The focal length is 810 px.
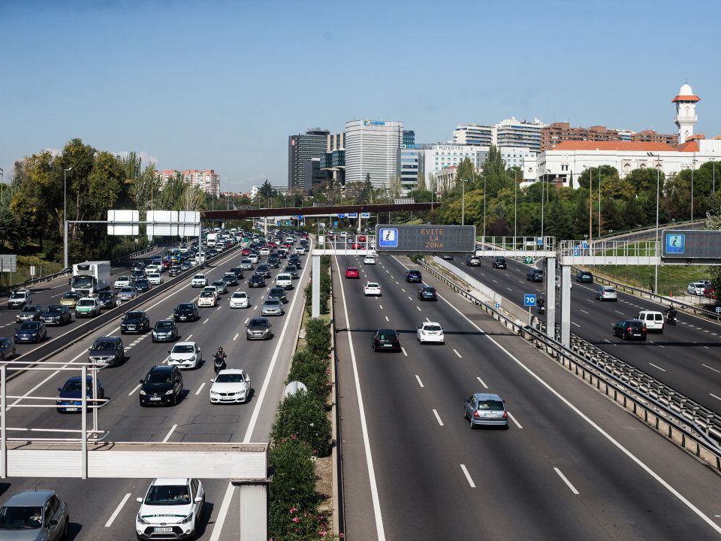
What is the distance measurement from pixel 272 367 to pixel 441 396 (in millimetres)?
10040

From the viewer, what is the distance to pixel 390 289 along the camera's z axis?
79670 mm

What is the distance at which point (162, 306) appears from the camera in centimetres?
6567

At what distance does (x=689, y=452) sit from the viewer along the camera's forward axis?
26.5 metres

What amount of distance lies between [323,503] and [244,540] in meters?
10.1

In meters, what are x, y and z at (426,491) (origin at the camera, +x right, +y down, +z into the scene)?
(1.79, 5.95, 21.86)

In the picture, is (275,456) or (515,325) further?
(515,325)

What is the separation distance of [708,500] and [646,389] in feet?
40.4

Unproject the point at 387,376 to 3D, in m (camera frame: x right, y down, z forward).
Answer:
(1.31, 5.07, 38.77)

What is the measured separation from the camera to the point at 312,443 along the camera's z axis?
24119 millimetres

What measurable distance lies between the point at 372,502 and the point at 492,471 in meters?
4.64

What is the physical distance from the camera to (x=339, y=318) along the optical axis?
59.3 meters

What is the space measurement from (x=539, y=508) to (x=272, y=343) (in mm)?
29435

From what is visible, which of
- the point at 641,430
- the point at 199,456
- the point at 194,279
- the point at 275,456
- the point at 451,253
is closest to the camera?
the point at 199,456

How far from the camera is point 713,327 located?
57.5m

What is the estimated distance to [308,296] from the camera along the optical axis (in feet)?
209

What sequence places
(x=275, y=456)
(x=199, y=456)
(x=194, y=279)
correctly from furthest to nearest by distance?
(x=194, y=279)
(x=275, y=456)
(x=199, y=456)

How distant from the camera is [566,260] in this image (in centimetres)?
4795

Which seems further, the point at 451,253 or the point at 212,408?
the point at 451,253

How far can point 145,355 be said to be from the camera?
4401 centimetres

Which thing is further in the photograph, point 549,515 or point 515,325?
point 515,325

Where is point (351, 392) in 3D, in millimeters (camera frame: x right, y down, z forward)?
(-371, 5257, 35034)

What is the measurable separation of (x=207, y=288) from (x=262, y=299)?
577cm
